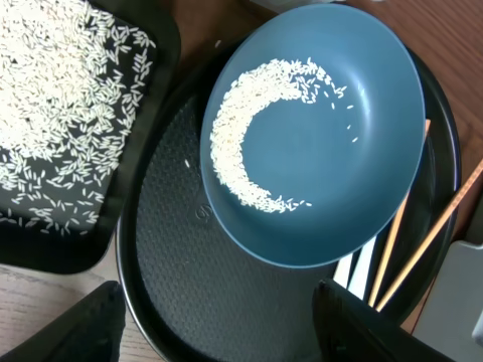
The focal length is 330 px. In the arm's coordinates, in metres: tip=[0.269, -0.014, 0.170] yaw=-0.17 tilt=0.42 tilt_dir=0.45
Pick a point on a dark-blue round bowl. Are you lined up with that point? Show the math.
Dark-blue round bowl: at (313, 132)
Going straight down, the gripper lands at: (141, 181)
Error right in the picture ~ 0.157 m
Error up in the picture ~ 0.035 m
Picture right, in the arm's axes = (cos(yaw), sin(yaw)) = (cos(-0.17), sin(-0.17)) = (0.986, -0.169)
Picture up, in the arm's axes = (-sin(yaw), cos(yaw)) = (0.169, 0.986)
Move = error right * picture right + error up * picture up = 0.157 * (0.986, -0.169) + 0.035 * (0.169, 0.986) = (0.161, 0.008) m
Target = tip + move = (0.269, -0.014) + (0.161, 0.008) = (0.430, -0.006) m
Length of the move = sqrt(0.161**2 + 0.008**2) = 0.161 m
Lined up (within 0.02 m)? 0.161 >= 0.02, so no
